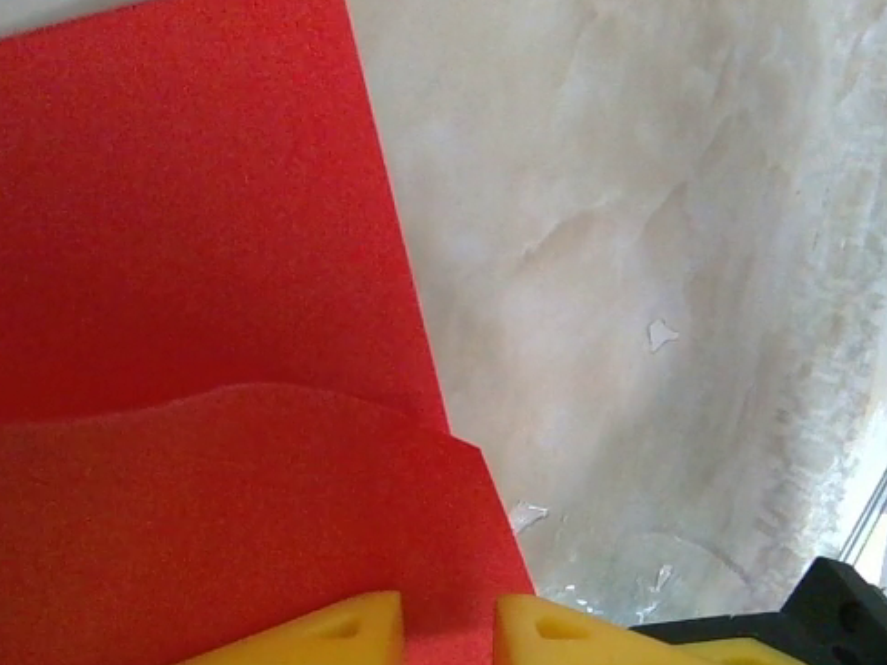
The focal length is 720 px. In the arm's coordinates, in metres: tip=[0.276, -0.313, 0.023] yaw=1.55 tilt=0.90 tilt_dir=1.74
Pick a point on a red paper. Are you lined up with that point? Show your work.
Red paper: pixel (131, 206)
Where the gripper would land if it went straight down: (422, 615)
Gap right in the image ≈ -0.031 m
Gap up in the image ≈ 0.056 m
Image right, in the arm's axes = (cos(yaw), sin(yaw)) = (cos(1.55), sin(1.55)) = (0.021, 1.000)
Image up, in the arm's axes = (-sin(yaw), cos(yaw)) = (-1.000, 0.021)
Move = gap right × image right + gap up × image up = -0.031 × (0.021, 1.000) + 0.056 × (-1.000, 0.021) = (-0.057, -0.030) m
New position = tip + move = (0.276, -0.313) + (-0.057, -0.030) = (0.219, -0.343) m
Length of the move = √((-0.057)² + (-0.030)²) = 0.064 m
Lined up (within 0.02 m)? 0.064 ≥ 0.02, so no
